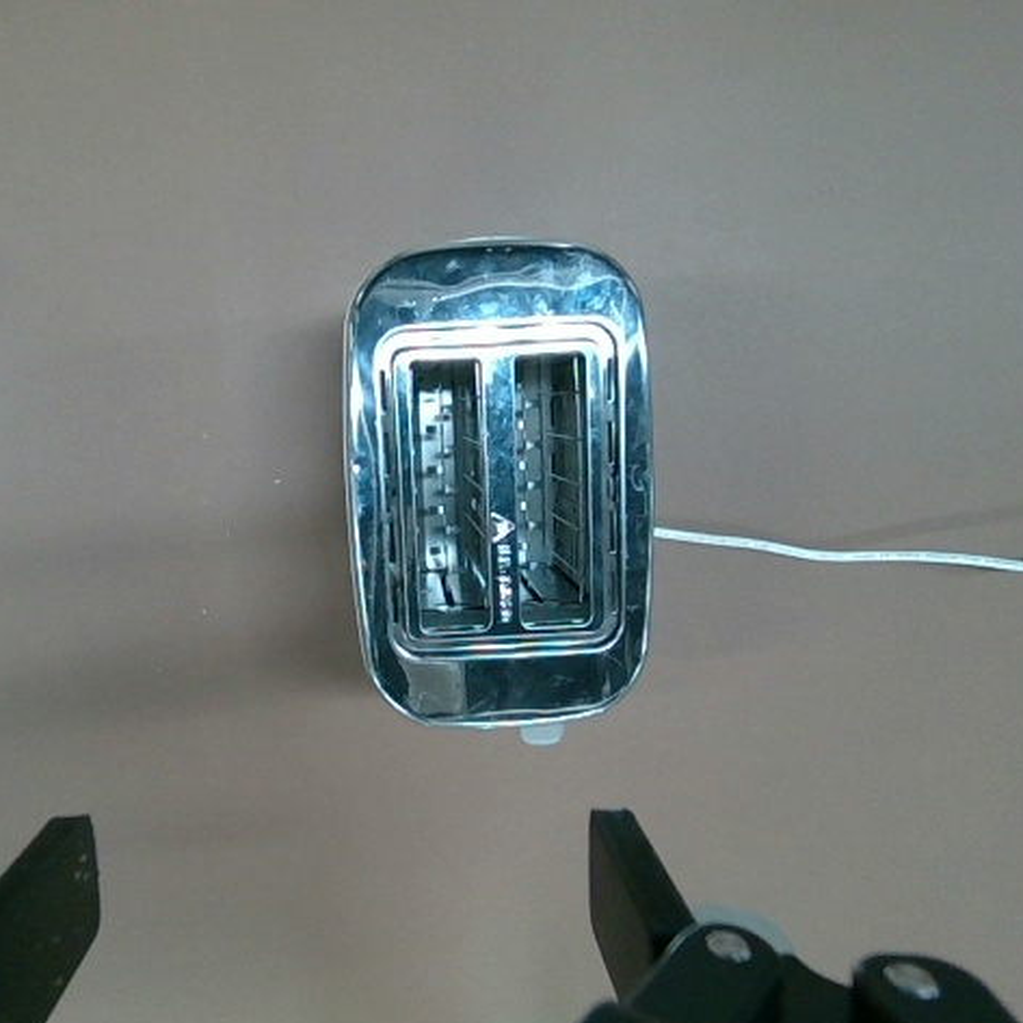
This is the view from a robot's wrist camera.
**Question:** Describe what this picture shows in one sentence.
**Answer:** A shiny metal toaster with a cord running off to the right sits on a plain brownish-grey surface, with the dark jaws of a gripper at the bottom of the view.

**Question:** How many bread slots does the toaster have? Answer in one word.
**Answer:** Two

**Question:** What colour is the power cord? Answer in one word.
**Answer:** White

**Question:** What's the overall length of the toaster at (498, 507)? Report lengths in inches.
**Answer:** That's around 10 in.

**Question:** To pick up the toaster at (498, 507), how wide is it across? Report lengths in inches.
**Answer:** Close to 6 in.

